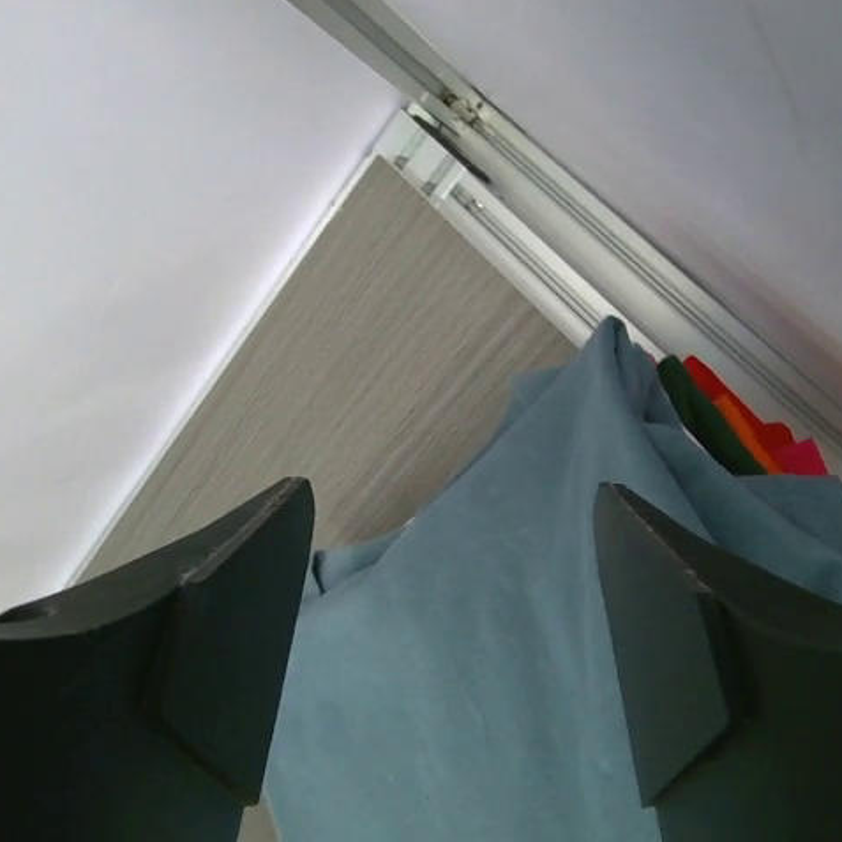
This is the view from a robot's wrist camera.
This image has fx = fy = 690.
Give me the depth of the blue cloth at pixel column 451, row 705. Answer: 10.0 inches.
